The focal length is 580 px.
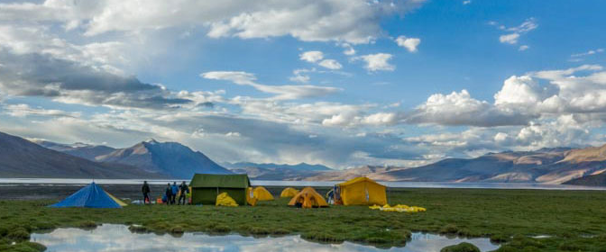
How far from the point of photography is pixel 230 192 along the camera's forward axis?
55305mm

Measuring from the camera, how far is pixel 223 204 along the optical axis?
53.8 m

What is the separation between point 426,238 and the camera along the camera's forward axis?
30661mm

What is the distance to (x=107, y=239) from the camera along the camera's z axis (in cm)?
2826

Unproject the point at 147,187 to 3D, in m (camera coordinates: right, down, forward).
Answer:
(-15.53, 6.21, 57.24)

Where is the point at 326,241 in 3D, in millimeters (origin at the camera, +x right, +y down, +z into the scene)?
(1187, 5796, 28429)

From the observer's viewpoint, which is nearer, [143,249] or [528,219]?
[143,249]

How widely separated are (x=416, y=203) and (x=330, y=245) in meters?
44.0

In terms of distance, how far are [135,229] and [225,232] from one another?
210 inches

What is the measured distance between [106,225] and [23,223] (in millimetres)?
4718

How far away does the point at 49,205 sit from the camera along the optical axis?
51064mm

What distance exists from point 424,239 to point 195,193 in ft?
100

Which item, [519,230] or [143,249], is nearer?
[143,249]

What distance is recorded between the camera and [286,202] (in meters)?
63.7

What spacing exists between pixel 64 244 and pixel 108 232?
5.03 metres

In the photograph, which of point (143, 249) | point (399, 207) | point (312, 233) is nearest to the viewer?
point (143, 249)

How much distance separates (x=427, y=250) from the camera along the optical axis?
25.5m

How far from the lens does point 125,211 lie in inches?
1833

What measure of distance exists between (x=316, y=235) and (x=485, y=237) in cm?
942

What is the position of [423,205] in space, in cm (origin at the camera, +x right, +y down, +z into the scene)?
(1357, 905, 6452)

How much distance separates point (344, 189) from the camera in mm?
58849

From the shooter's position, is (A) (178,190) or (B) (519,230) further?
(A) (178,190)

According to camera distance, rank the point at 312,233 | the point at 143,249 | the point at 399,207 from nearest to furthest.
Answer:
the point at 143,249 → the point at 312,233 → the point at 399,207
